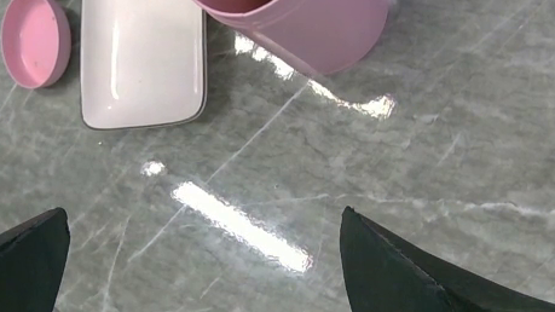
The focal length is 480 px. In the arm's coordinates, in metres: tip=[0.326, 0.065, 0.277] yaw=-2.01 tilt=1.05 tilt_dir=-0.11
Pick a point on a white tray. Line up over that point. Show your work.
White tray: at (143, 55)
Spot straight below the gripper: (380, 210)
Error right in the picture ≈ -0.231 m
Error up in the picture ≈ 0.159 m
Picture right, in the arm's axes = (cos(yaw), sin(yaw)) = (cos(-2.01), sin(-2.01)) = (-0.425, -0.905)
Picture up, in the arm's axes = (-sin(yaw), cos(yaw)) = (0.905, -0.425)
Move = error right * picture right + error up * picture up = -0.231 * (-0.425, -0.905) + 0.159 * (0.905, -0.425) = (0.242, 0.141) m
Goal = tip + move = (0.326, 0.065) + (0.242, 0.141) = (0.568, 0.206) m
Distance to move = sqrt(0.242^2 + 0.141^2) = 0.280 m
Lined up already (within 0.02 m)? 0.280 >= 0.02, so no
